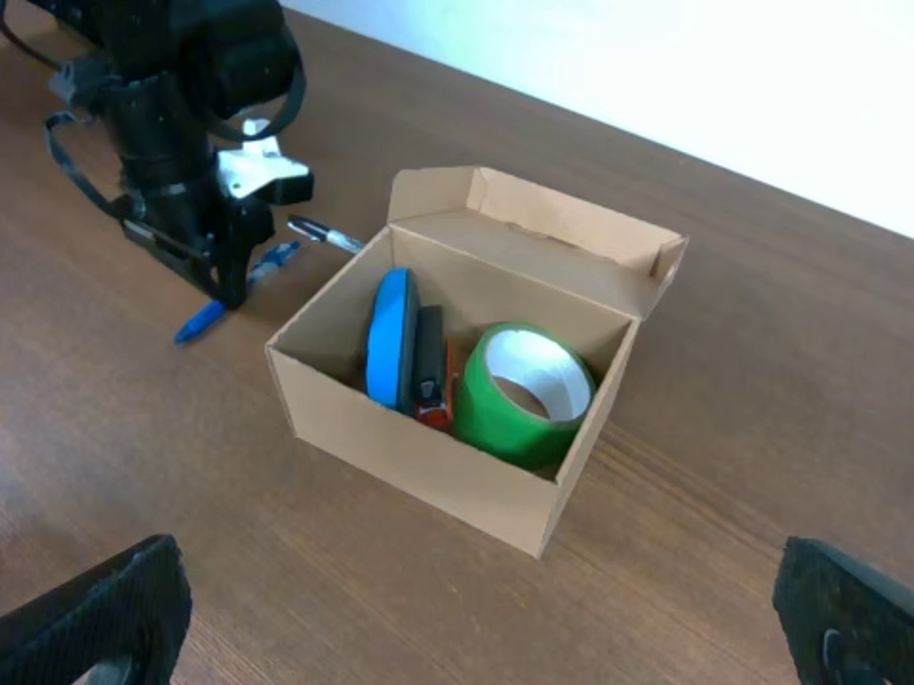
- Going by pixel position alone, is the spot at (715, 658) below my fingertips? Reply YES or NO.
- YES
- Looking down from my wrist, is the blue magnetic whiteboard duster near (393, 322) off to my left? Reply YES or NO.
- YES
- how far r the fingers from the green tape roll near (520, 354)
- 346 mm
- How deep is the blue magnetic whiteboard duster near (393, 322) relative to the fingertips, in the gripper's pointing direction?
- 308 mm
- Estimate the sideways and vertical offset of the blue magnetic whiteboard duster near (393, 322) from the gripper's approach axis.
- left 65 mm, then down 89 mm
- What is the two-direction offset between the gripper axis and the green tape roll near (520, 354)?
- right 21 mm, then down 120 mm
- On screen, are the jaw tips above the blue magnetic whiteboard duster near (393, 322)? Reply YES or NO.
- NO
